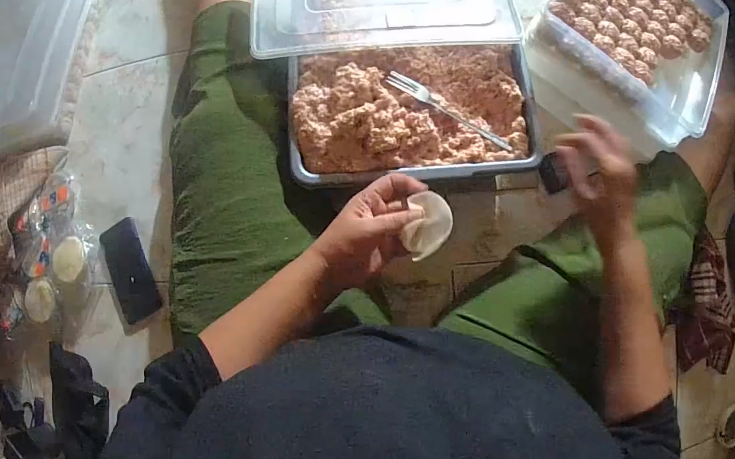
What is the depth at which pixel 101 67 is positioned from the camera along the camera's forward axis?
0.620 m

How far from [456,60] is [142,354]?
645 millimetres

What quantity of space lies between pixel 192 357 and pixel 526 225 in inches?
18.69

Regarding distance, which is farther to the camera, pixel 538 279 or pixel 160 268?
pixel 160 268

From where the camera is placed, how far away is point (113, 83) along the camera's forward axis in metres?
0.621

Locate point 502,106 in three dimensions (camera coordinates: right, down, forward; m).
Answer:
(0.168, -0.158, 0.485)

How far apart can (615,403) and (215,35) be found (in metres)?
0.684

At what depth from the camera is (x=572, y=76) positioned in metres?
0.499

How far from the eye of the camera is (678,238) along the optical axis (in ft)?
1.386

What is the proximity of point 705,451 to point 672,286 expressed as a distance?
464mm

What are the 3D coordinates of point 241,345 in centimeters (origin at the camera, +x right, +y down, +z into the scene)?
(-11.4, 10.2, 34.4)

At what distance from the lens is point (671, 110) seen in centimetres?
43.9

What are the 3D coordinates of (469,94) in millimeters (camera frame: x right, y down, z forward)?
(131, -179, 508)

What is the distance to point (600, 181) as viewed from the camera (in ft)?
1.179

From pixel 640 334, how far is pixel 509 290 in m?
0.176

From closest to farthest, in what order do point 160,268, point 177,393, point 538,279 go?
point 177,393 < point 538,279 < point 160,268

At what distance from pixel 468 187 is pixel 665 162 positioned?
0.334m

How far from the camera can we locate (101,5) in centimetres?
64.5

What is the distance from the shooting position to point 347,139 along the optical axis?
17.75 inches

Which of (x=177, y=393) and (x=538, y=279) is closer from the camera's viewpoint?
(x=177, y=393)

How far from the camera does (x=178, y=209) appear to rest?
1.499ft

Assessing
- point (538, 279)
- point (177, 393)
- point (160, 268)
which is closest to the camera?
point (177, 393)
